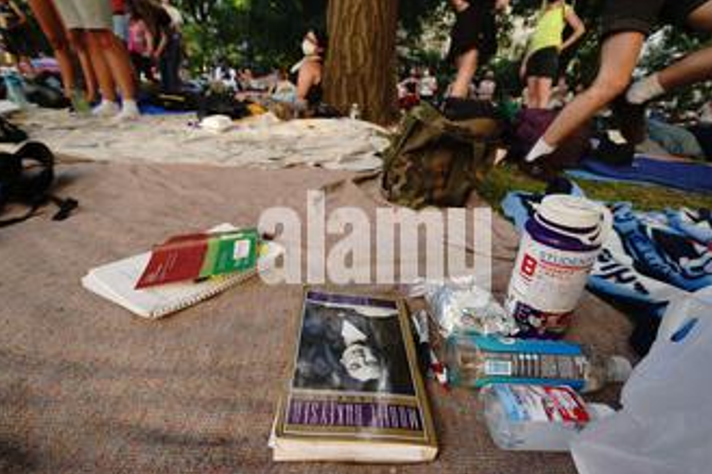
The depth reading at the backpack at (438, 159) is 103 centimetres.
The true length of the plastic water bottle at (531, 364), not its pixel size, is 21 centimetres.
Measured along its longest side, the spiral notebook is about 25 centimetres.
